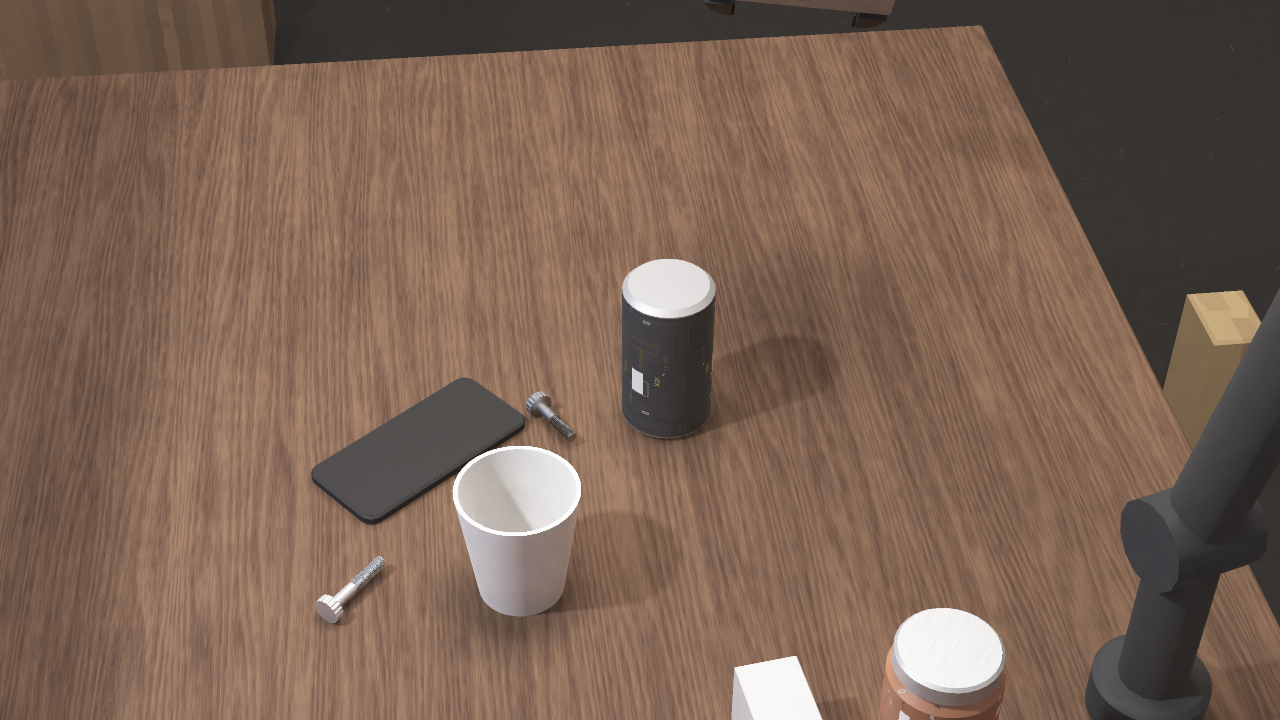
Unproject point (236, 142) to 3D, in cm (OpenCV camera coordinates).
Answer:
(-35.8, -19.3, 167.7)

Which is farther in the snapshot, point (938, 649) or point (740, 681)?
point (740, 681)

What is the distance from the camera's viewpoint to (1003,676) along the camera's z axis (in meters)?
1.064

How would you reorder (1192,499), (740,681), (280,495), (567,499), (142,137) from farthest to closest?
(142,137) > (280,495) > (567,499) > (740,681) > (1192,499)

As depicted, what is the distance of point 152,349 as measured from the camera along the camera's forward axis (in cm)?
146.1

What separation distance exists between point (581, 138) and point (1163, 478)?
609 millimetres

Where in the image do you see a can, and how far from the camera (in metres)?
[667, 347], 1.326 metres

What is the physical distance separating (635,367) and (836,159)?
0.402 metres

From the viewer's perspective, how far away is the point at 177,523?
4.327 feet

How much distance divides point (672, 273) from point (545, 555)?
241 mm

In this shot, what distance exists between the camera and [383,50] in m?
3.245

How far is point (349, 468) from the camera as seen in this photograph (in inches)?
53.16

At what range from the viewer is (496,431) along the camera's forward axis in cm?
138.1

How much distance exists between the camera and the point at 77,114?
5.608 ft

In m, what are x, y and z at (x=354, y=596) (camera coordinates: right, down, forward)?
(-0.192, 0.159, 1.268)

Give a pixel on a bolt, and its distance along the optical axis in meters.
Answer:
(334, 604), 1.240 meters

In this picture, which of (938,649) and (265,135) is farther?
(265,135)

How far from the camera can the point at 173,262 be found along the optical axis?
1.544 metres

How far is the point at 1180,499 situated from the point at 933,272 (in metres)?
0.508
